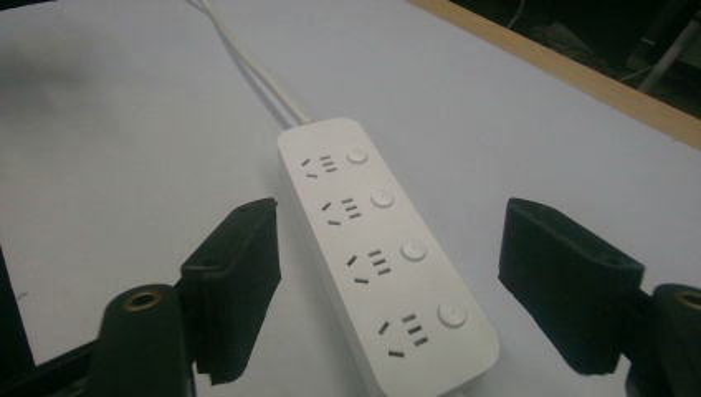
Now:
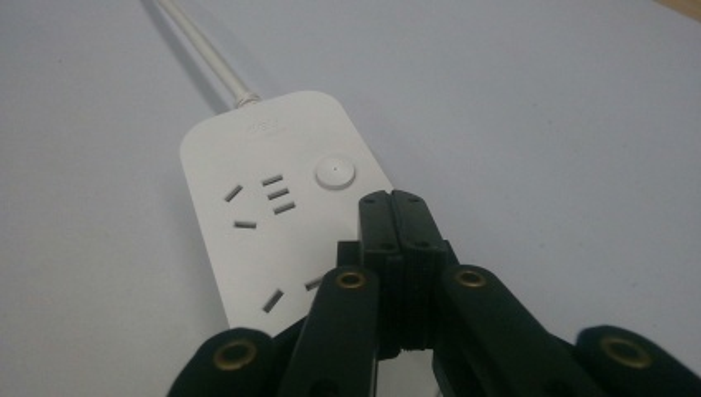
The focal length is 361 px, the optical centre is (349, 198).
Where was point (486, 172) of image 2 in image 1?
[442, 169]
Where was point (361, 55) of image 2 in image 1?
[371, 102]
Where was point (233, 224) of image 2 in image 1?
[306, 175]
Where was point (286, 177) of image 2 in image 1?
[332, 156]
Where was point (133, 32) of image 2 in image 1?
[231, 82]
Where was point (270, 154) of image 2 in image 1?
[323, 146]
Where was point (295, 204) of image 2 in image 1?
[336, 168]
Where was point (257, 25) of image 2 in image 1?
[307, 82]
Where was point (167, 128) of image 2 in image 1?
[256, 136]
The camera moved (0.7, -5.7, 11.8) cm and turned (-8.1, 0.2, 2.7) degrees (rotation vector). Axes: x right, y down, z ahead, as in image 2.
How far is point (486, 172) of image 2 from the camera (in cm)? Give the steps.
Match in image 1: (442, 169)
Lens distortion: small
Corrected for the turn = (442, 169) rotated by (8.1, -0.2, -2.7) degrees = (440, 112)
Shift in y = 112 - 172 = -60 px
Pixels from centre = 112 - 198 = -86 px
Depth = (focal length · move down - pixels from centre · move ahead) / shift = (361 · (-5.7) - (-86) · 11.8) / (-60) = (-2057.7 - (-1014.8)) / (-60) = -1042.9 / (-60) = 17.4 cm
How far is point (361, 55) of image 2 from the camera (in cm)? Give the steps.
Match in image 1: (371, 102)
Lens distortion: small
Corrected for the turn = (371, 102) rotated by (8.1, -0.2, -2.7) degrees = (365, 44)
Shift in y = 44 - 55 = -11 px
Pixels from centre = 44 - 198 = -154 px
Depth = (focal length · move down - pixels from centre · move ahead) / shift = (361 · (-5.7) - (-154) · 11.8) / (-11) = (-2057.7 - (-1817.2)) / (-11) = -240.5 / (-11) = 21.9 cm
